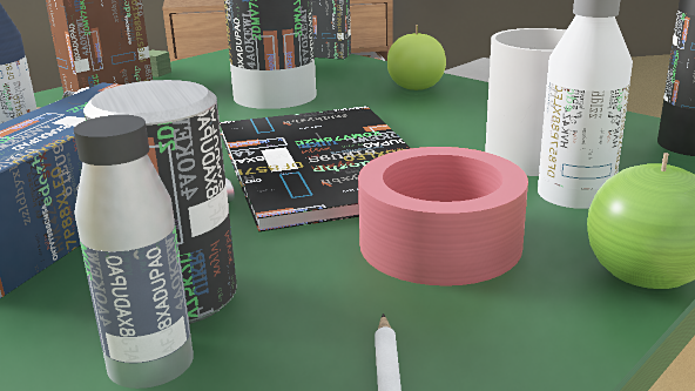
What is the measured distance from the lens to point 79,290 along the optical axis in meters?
0.45

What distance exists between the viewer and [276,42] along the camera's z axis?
0.73 m

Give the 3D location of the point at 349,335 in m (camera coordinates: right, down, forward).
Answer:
(0.001, 0.075, 0.397)

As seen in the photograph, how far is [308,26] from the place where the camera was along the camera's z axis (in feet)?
2.47

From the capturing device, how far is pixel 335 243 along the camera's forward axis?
492mm

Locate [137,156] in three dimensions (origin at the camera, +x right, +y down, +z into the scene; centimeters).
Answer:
(-9.1, -1.7, 32.7)

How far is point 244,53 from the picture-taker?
0.74 meters

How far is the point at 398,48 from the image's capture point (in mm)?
783

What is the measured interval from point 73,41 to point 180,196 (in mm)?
469

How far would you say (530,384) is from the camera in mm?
355

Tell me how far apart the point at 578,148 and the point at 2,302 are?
38.0 cm

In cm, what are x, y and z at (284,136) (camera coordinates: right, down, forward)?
(-5.5, -5.1, 65.2)

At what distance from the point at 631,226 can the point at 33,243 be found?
1.152 feet

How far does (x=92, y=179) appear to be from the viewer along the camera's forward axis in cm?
32.6

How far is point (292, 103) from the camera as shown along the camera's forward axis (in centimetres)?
76.6
